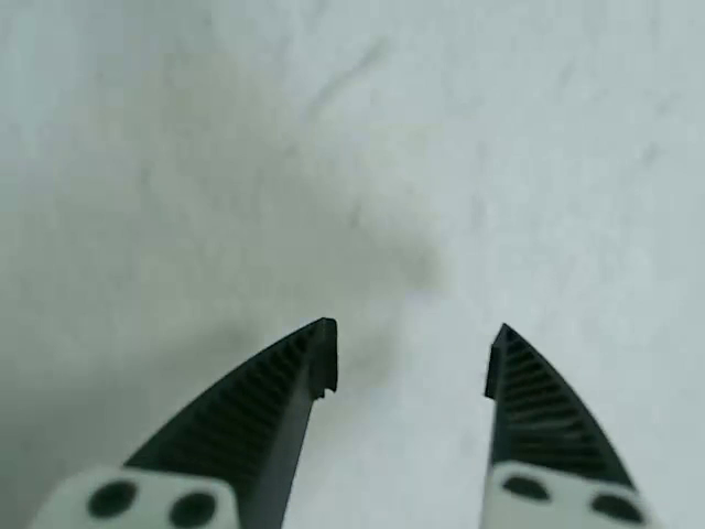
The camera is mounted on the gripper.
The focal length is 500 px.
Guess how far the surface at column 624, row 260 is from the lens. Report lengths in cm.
15.6 centimeters
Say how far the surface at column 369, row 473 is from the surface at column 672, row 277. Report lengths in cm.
11.2 centimeters
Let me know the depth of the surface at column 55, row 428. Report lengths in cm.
14.2 centimeters
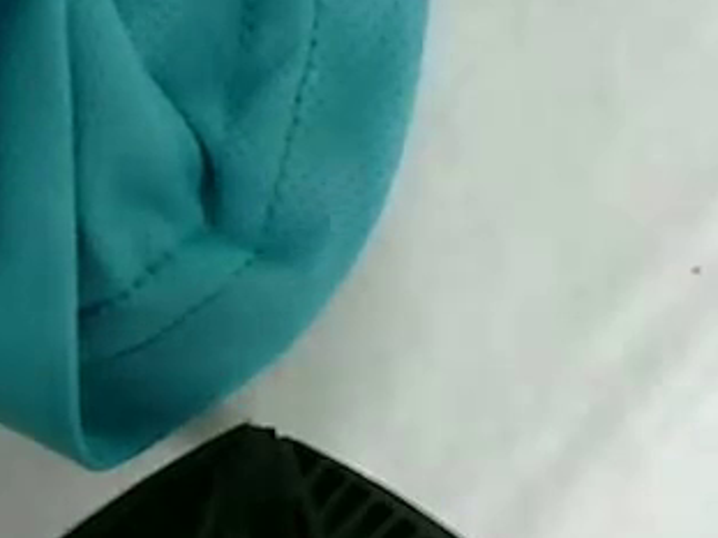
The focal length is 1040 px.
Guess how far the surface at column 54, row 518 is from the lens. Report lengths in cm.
12.6 centimeters
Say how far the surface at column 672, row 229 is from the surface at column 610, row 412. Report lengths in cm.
2.2 centimeters
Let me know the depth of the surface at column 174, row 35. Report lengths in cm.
11.1 centimeters
